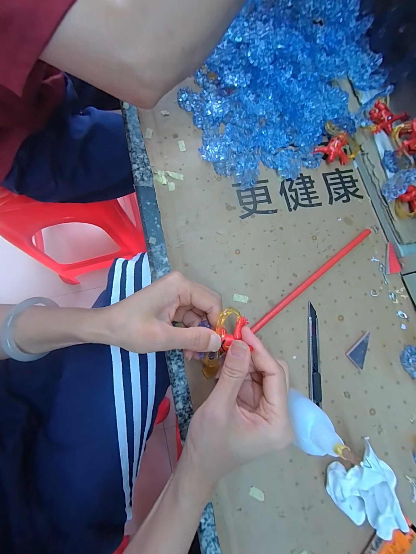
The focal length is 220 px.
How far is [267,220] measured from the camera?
277mm

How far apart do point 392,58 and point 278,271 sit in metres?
0.341

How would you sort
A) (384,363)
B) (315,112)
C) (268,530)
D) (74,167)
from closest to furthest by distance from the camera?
(268,530) → (384,363) → (315,112) → (74,167)

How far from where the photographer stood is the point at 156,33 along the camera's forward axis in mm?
195

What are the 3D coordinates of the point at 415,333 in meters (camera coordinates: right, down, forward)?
(0.243, 0.066, 0.261)

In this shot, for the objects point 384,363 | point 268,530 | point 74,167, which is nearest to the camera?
point 268,530

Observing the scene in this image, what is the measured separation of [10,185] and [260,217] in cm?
49.4

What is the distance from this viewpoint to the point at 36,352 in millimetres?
242

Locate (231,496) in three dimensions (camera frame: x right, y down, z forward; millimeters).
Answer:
(22, 206, 210)

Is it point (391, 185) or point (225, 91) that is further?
point (225, 91)

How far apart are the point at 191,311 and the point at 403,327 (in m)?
0.248

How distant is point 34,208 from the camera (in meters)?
0.546

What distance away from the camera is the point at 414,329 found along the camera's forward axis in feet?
0.857

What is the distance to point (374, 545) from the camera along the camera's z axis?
0.206 m

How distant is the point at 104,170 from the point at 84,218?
236mm

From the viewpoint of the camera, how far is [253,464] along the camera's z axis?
0.720ft

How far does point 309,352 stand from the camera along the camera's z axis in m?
0.243

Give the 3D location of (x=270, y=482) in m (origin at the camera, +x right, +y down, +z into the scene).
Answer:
(0.060, 0.197, 0.214)

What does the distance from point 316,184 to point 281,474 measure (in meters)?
0.332

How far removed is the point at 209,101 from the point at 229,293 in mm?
261

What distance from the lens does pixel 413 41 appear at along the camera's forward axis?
0.323m

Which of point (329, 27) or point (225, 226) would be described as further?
point (329, 27)
